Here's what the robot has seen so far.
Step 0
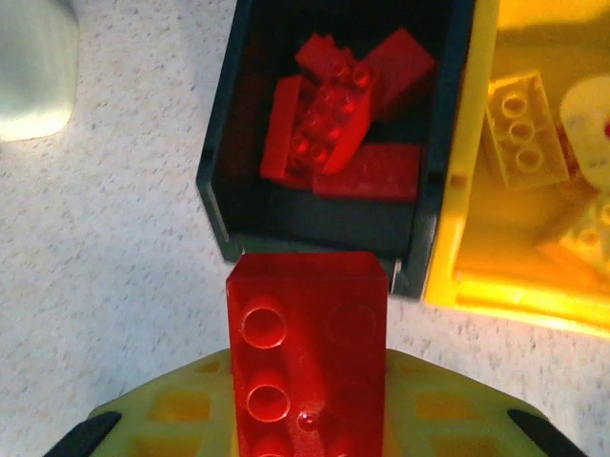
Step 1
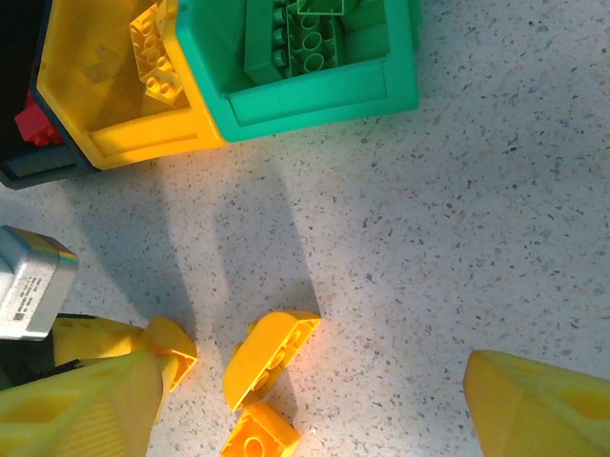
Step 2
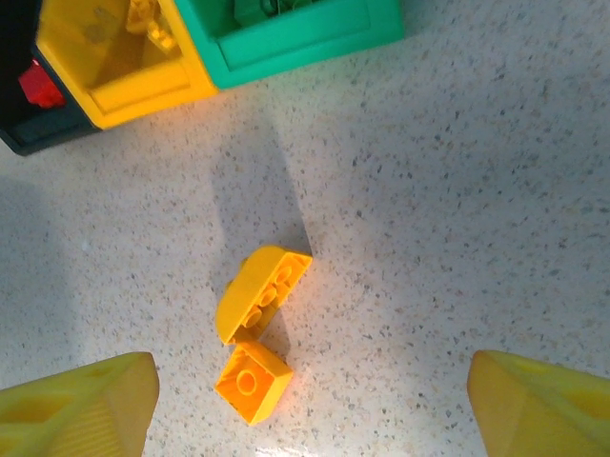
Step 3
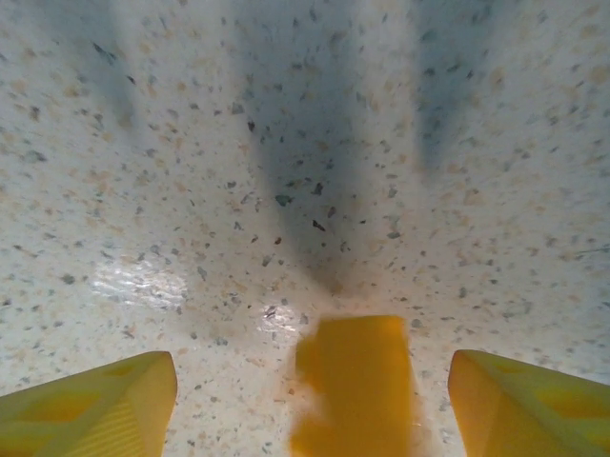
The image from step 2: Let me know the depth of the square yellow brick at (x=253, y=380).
around 20.6 cm

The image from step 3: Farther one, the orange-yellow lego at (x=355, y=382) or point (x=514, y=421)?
the orange-yellow lego at (x=355, y=382)

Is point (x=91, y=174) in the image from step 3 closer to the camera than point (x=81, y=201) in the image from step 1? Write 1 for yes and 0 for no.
1

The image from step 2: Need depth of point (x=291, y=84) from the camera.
around 25.3 cm

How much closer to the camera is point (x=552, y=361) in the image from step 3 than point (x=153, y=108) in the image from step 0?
19.1 cm

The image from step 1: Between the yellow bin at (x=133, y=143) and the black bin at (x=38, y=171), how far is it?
around 12.1 cm

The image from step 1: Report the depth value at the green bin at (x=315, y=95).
around 20.5 cm

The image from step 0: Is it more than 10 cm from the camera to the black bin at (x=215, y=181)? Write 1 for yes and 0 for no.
1

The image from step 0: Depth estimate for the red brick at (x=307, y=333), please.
around 6.4 cm

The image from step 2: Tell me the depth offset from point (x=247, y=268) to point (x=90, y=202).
around 13.0 cm

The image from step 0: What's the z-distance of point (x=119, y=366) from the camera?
around 28.0 cm

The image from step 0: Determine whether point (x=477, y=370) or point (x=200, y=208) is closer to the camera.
point (x=477, y=370)

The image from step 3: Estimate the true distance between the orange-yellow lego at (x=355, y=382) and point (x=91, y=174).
around 9.6 cm

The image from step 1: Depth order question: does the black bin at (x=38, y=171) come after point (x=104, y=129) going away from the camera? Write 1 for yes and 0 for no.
1

